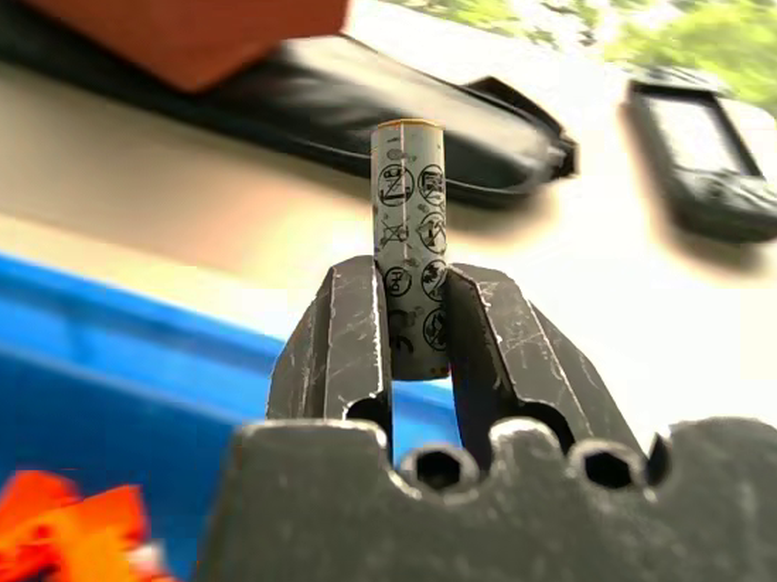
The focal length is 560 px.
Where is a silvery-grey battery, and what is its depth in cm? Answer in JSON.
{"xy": [409, 211], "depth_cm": 9.9}
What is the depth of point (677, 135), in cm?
36.0
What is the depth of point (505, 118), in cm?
35.4
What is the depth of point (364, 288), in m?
0.08
